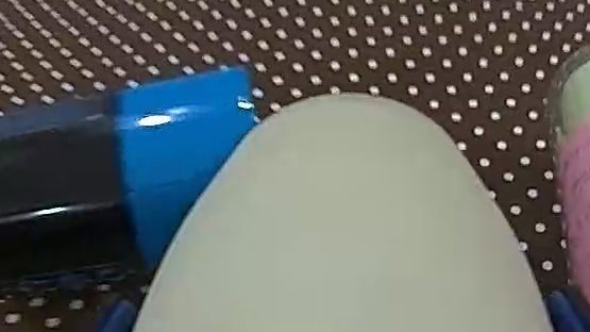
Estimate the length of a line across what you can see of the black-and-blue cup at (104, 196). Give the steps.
Actual size ≈ 6.0 cm
Edges: (85, 98), (121, 280)
Size in the image = √((121 − 85)² + (280 − 98)²) = 186 px
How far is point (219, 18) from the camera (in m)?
0.331
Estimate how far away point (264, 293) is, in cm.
8.8
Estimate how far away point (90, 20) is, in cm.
33.5
